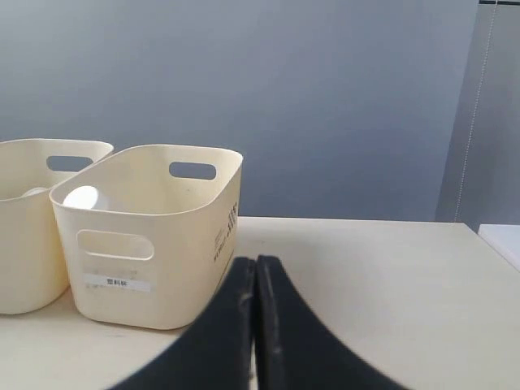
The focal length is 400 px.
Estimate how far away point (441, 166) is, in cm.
102.7
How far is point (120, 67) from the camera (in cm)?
92.7
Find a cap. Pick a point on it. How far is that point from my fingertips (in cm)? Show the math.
Where the fingertips would meet: at (257, 284), depth ≈ 12.0 cm
Cap: at (80, 197), depth ≈ 40.9 cm
Ahead = object depth - fingertip depth = 40.9 - 12.0 = 28.9 cm
Right of the fingertips ≈ -18.0 cm
Down from the fingertips ≈ -1.2 cm
Total distance = √(ahead² + right² + down²) = √(28.9² + (-18.0)² + (-1.2)²) = 34.1 cm
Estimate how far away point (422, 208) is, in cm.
106.3
